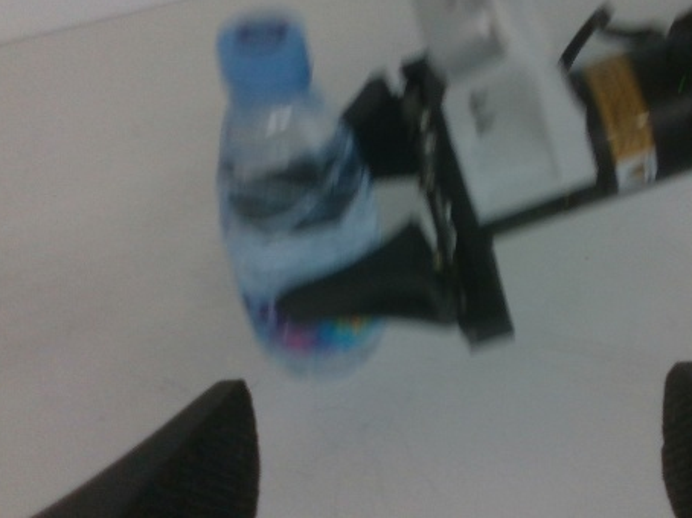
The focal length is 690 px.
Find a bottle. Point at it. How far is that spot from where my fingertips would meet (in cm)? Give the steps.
Where the fingertips would meet: at (469, 423), depth ≈ 11.9 cm
Bottle: at (299, 215), depth ≈ 24.6 cm
Forward = object depth - fingertip depth = 24.6 - 11.9 = 12.7 cm
Right of the fingertips ≈ -5.6 cm
Down from the fingertips ≈ -4.1 cm
Distance = √(forward² + right² + down²) = √(12.7² + (-5.6)² + (-4.1)²) = 14.5 cm
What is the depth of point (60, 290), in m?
0.409
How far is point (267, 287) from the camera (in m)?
0.257
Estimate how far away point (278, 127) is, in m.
0.241
